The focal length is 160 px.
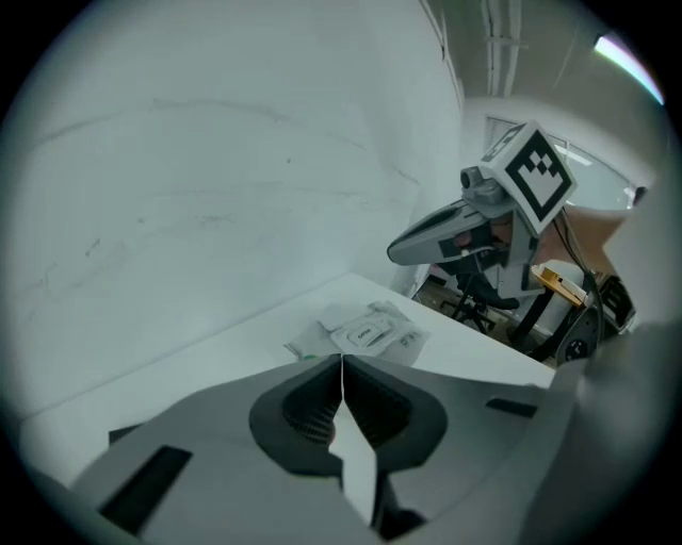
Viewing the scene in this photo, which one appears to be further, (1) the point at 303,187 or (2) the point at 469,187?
(1) the point at 303,187

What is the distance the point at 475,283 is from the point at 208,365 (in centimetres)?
174.9

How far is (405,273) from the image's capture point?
0.98 m

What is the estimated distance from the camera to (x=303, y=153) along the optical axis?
22.2cm

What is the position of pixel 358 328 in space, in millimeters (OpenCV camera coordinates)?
(25, 79, 220)

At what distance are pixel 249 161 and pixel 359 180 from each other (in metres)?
0.26

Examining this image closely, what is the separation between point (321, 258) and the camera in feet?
1.17

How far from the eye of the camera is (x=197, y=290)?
179 millimetres

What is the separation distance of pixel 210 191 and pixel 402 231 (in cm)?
69.0

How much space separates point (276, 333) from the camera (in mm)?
244

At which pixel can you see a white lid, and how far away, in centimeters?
(368,336), 20.5 centimeters

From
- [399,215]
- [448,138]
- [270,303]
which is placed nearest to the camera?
[270,303]

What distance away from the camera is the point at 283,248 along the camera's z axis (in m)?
0.27

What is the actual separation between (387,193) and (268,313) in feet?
1.55

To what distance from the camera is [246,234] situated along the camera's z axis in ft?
0.69

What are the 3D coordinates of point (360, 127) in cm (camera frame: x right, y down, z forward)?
(4.4, -32.1, 28.0)

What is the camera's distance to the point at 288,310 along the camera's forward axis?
29.8 centimetres

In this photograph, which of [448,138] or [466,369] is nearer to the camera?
[466,369]
